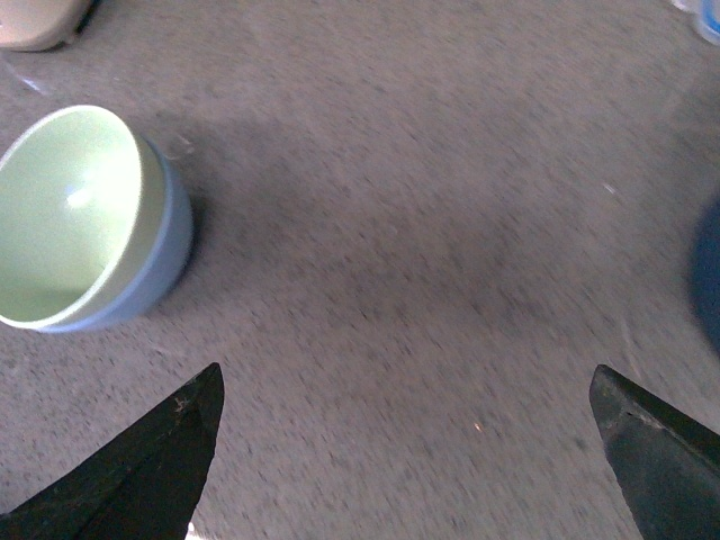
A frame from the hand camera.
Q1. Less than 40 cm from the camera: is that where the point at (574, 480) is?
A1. Yes

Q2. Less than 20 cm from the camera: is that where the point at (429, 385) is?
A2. No

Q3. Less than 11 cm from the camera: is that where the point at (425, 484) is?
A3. No

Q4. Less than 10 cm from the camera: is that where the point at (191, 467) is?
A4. Yes

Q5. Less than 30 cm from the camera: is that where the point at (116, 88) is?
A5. No

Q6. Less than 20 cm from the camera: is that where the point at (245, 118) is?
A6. No

